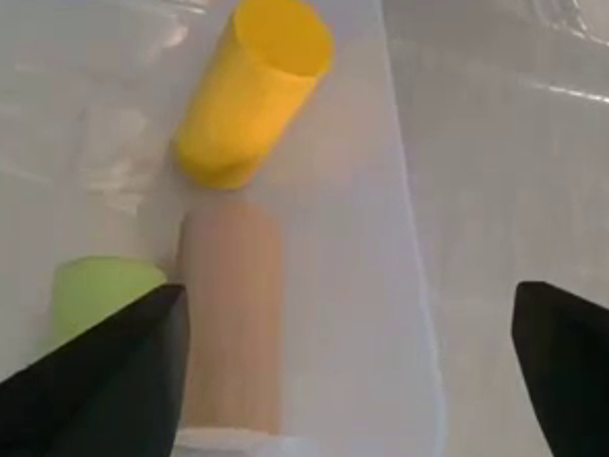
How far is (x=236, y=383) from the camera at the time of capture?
16.3cm

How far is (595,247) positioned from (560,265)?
24mm

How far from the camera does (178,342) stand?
0.099m

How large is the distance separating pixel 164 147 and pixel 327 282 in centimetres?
7.1

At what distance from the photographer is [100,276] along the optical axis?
16.1 centimetres

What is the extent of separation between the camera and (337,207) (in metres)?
0.241

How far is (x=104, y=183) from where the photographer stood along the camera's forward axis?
0.691ft

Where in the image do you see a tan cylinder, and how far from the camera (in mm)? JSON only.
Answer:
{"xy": [230, 321], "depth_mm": 170}

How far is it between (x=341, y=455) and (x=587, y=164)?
7.17 inches

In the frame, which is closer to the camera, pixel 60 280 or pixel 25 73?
pixel 60 280

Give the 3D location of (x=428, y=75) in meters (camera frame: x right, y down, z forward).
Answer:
(0.053, -0.066, 0.292)

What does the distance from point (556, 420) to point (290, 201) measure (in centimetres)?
15.0

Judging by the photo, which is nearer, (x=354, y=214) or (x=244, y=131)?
(x=244, y=131)

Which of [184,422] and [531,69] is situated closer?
[184,422]

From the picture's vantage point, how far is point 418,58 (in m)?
0.294

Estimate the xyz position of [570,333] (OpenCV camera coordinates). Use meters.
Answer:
(0.035, 0.014, 0.089)

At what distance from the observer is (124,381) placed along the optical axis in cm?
7.8

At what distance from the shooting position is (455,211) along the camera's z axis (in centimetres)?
26.2

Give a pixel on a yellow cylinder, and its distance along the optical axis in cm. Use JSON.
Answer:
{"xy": [250, 87], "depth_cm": 17.9}
